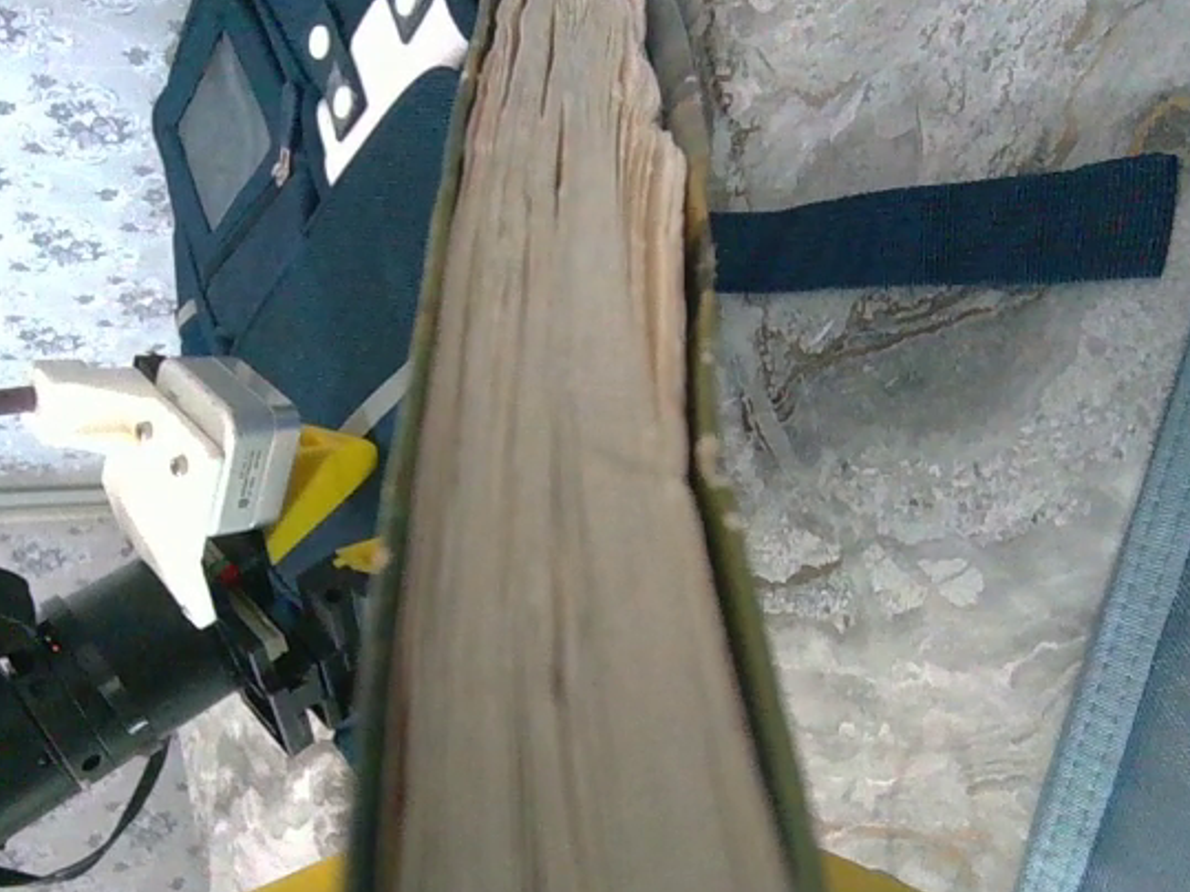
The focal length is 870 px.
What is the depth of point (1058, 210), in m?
0.191
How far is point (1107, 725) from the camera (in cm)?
18.9
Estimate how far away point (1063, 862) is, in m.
0.199
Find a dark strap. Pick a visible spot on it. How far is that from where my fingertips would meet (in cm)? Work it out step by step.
Where the fingertips would meet: pixel (569, 830), depth ≈ 9.4 cm
Dark strap: pixel (1093, 221), depth ≈ 18.6 cm
Forward = object depth - fingertip depth = 18.6 - 9.4 = 9.2 cm
Right of the fingertips ≈ 11.5 cm
Down from the fingertips ≈ -9.7 cm
Total distance = sqrt(forward^2 + right^2 + down^2) = sqrt(9.2^2 + 11.5^2 + (-9.7)^2) = 17.6 cm
